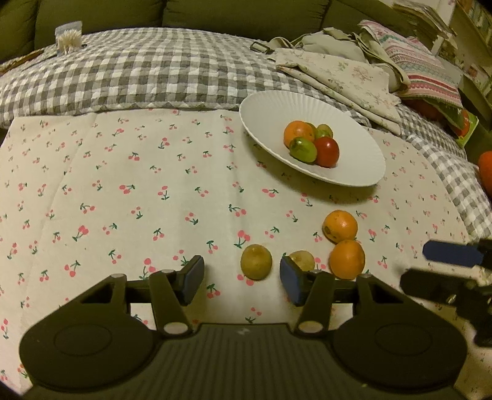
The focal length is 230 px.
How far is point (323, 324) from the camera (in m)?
0.063
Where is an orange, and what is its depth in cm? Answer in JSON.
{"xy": [347, 257], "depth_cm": 18.0}
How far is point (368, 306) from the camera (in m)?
0.065
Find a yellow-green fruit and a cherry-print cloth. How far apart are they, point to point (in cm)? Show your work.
Yellow-green fruit: pixel (257, 261), depth ≈ 16.8 cm
Cherry-print cloth: pixel (135, 192), depth ≈ 21.0 cm
Gap across the image ≈ 13.0 cm
Depth gap = 21.0 − 16.8 = 4.2 cm
Straight-line distance = √(gap across the image² + depth gap²) = √(13.0² + 4.2²) = 13.7 cm
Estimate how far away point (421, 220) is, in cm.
26.9
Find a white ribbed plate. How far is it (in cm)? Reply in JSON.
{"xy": [265, 113], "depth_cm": 30.4}
